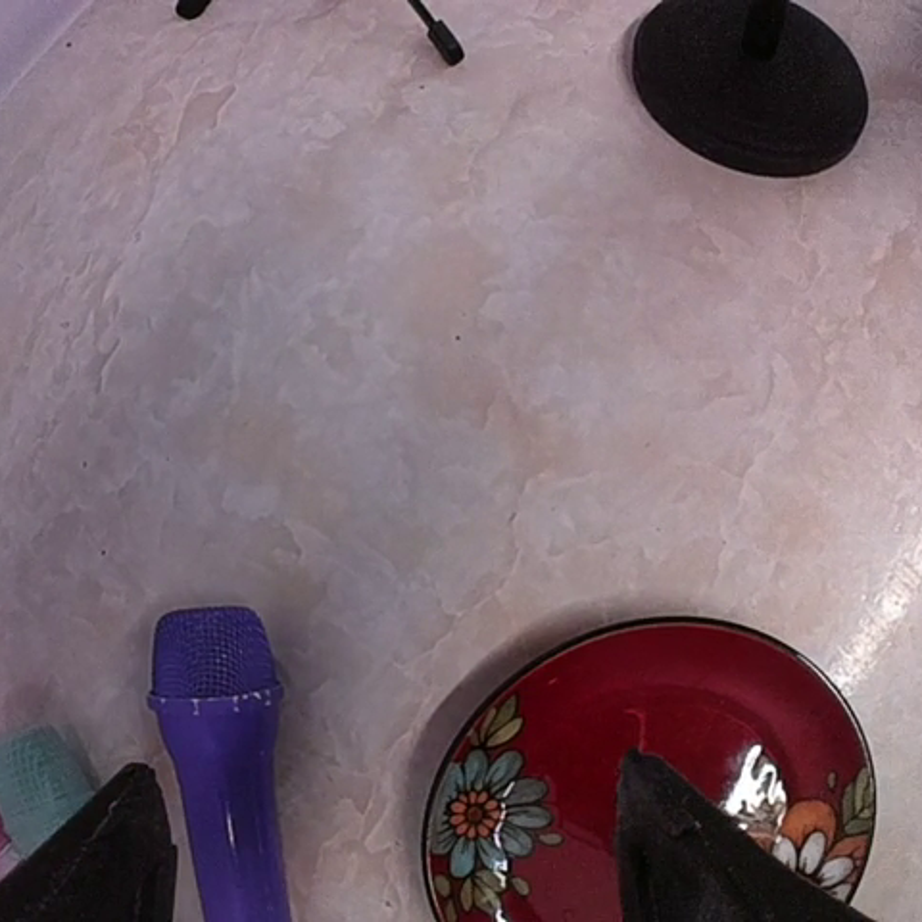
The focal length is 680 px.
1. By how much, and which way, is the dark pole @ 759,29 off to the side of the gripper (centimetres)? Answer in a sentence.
Lining my fingers up with the dark pole @ 759,29 takes a sideways move of 15.8cm right.
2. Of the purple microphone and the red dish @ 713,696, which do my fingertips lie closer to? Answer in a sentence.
Between the red dish and the purple microphone, the end-of-arm tool is nearest to the purple microphone.
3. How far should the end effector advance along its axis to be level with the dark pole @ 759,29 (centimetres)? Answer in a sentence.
Depth-wise, along the approach, the dark pole @ 759,29 lies in front of the fingers by 21.1cm.
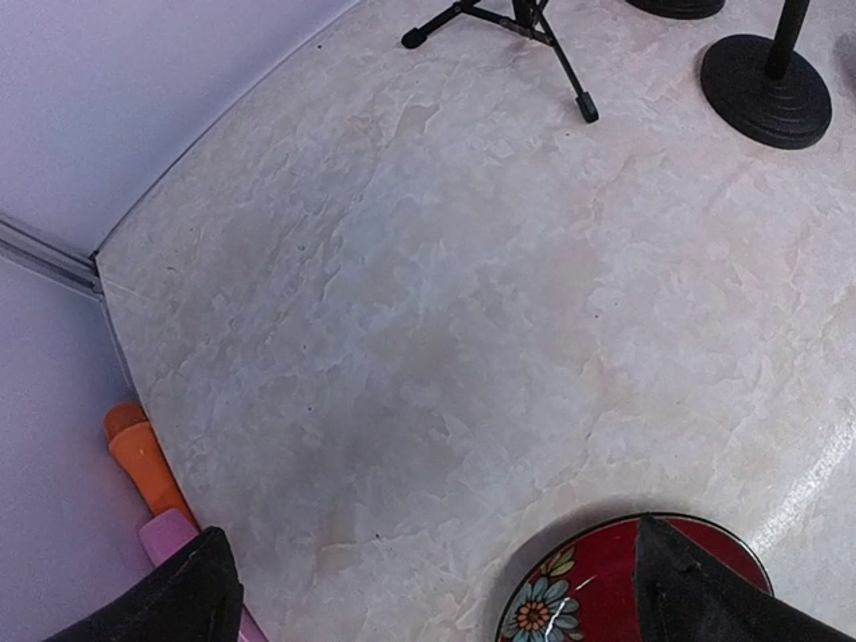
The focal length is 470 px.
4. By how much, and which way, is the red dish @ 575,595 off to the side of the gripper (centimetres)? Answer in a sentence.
Lining my fingers up with the red dish takes a sideways move of 7.9cm right.
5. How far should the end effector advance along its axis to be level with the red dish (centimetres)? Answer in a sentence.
Depth-wise, along the approach, the red dish lies in front of the fingers by 6.9cm.
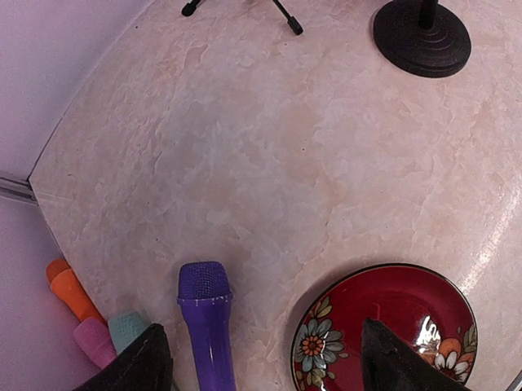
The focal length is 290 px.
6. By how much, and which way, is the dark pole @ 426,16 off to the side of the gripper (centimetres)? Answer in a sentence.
Lining my fingers up with the dark pole @ 426,16 takes a sideways move of 16.6cm right.
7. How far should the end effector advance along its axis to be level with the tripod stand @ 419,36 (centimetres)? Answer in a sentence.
Depth-wise, along the approach, the tripod stand @ 419,36 lies in front of the fingers by 22.2cm.
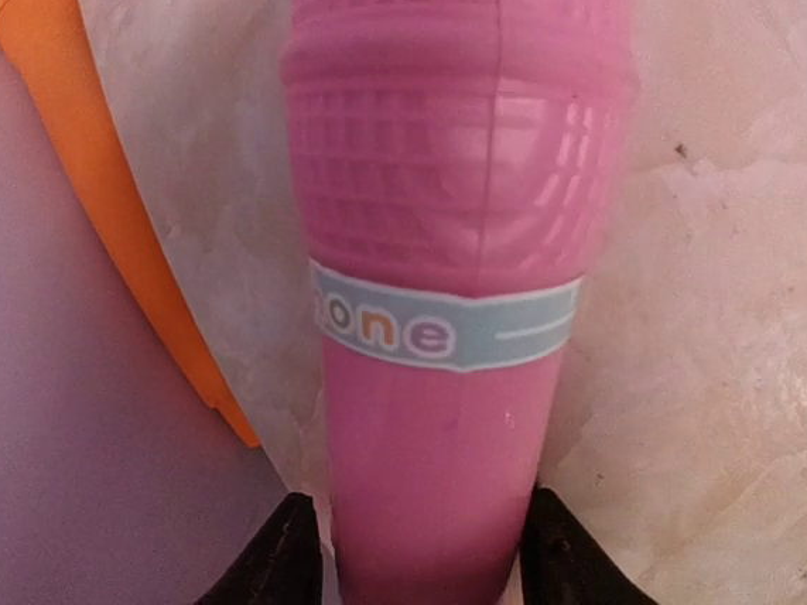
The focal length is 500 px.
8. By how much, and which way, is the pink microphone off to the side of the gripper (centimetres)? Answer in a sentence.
Lining my fingers up with the pink microphone takes a sideways move of 0.4cm right.
